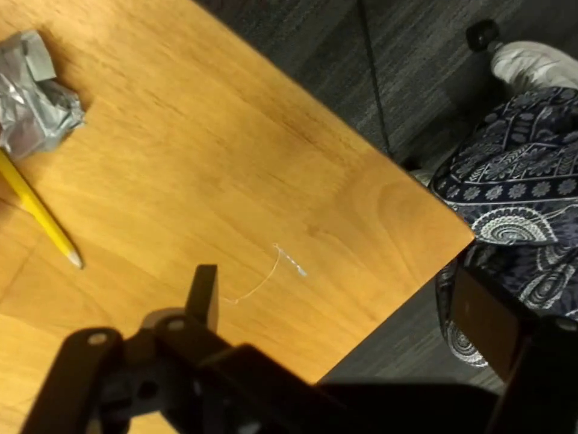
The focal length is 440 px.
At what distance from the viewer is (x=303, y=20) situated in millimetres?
1072

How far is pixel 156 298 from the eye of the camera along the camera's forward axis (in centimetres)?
28.1

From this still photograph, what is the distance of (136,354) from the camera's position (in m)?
0.107

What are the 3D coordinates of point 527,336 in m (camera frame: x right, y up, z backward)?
(0.064, -0.032, -0.125)

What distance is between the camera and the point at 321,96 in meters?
1.175

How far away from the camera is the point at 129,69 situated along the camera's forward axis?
21.1cm

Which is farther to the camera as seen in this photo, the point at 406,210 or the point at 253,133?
the point at 406,210

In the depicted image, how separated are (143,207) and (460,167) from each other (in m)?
0.781

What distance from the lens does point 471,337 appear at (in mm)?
153

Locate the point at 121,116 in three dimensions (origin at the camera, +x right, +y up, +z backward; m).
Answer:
(-0.086, 0.052, -0.221)

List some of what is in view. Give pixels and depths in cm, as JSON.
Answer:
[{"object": "wooden table", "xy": [253, 198], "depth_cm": 25.9}]

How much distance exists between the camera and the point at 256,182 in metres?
0.255

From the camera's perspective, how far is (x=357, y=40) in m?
1.119

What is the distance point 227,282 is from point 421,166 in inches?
45.09

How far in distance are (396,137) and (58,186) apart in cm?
114.3

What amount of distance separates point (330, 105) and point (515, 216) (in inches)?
21.99

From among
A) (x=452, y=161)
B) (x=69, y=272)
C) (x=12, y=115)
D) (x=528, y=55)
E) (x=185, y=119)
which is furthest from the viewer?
(x=528, y=55)

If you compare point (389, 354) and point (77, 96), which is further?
point (389, 354)
